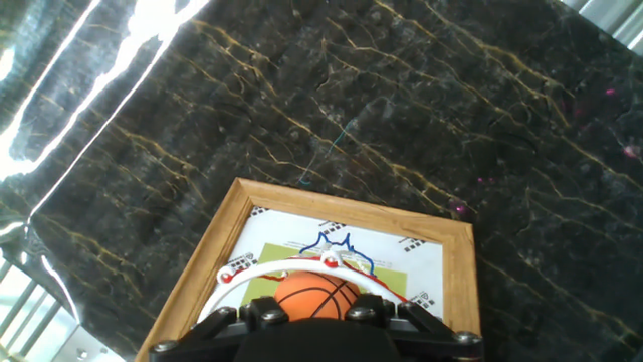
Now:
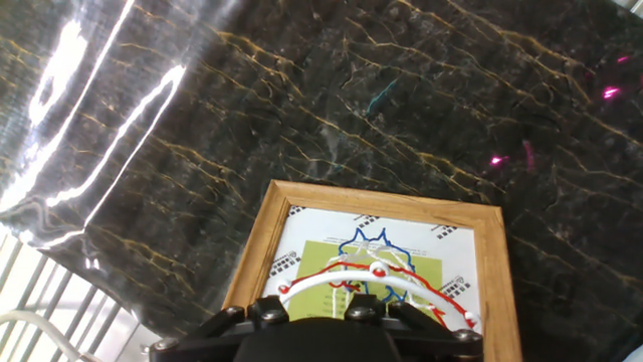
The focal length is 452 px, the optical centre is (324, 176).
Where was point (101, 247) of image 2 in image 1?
[46, 239]
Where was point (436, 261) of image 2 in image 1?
[401, 275]
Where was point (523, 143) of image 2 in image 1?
[498, 162]
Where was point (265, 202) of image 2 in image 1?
[226, 200]
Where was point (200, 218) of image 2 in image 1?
[155, 216]
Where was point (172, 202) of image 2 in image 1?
[127, 196]
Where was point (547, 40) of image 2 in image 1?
[528, 58]
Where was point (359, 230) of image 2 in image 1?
[322, 235]
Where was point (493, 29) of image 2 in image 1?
[475, 43]
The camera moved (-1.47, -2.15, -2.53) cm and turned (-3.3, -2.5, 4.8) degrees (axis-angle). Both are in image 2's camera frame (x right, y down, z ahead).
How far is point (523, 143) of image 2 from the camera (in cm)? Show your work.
Match in image 1: (498, 162)
Lens distortion: small
Corrected for the turn = (498, 162) rotated by (3.3, 2.5, -4.8) degrees = (519, 120)
Shift in y = 120 - 143 = -23 px
Pixels from centre = 120 - 176 = -56 px
Depth = (focal length * move down - pixels from centre * move ahead) / shift = (452 * (-2.15) - (-56) * (-2.53)) / (-23) = (-971.8 - 141.68) / (-23) = -1113.48 / (-23) = 48.4 cm
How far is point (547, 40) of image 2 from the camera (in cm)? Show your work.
Match in image 1: (528, 58)
Lens distortion: small
Corrected for the turn = (528, 58) rotated by (3.3, 2.5, -4.8) degrees = (544, 9)
Shift in y = 9 - 40 = -31 px
Pixels from centre = 9 - 176 = -167 px
Depth = (focal length * move down - pixels from centre * move ahead) / shift = (452 * (-2.15) - (-167) * (-2.53)) / (-31) = (-971.8 - 422.51) / (-31) = -1394.31 / (-31) = 45.0 cm
